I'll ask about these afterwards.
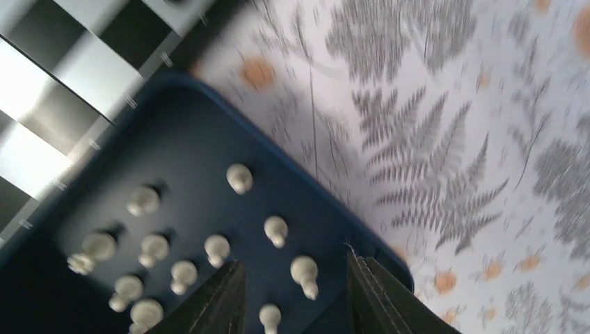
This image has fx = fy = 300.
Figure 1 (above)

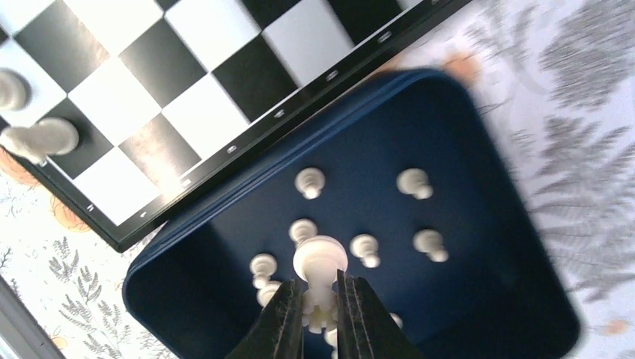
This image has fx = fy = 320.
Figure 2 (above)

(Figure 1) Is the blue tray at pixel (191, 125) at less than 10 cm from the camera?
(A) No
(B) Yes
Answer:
A
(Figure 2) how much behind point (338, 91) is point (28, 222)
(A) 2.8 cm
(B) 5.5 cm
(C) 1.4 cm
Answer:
A
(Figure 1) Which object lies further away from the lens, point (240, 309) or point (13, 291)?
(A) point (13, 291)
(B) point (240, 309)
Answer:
A
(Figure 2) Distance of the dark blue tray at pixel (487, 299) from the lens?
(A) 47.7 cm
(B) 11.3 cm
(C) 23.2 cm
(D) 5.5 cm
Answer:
C
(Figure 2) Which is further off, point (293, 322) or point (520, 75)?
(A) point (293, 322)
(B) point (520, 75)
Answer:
B
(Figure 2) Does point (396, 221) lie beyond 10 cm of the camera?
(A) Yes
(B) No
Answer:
A
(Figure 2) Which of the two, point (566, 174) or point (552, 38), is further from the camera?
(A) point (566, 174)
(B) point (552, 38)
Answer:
A
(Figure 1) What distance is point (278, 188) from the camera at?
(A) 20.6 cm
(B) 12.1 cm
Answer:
A
